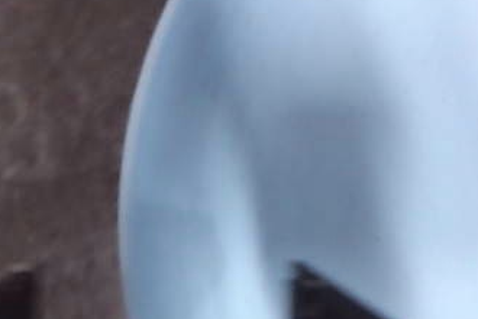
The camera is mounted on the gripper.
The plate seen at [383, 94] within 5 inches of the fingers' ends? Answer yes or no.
yes

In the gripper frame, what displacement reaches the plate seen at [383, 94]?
2.0 inches right, 1.2 inches up and 1.4 inches forward

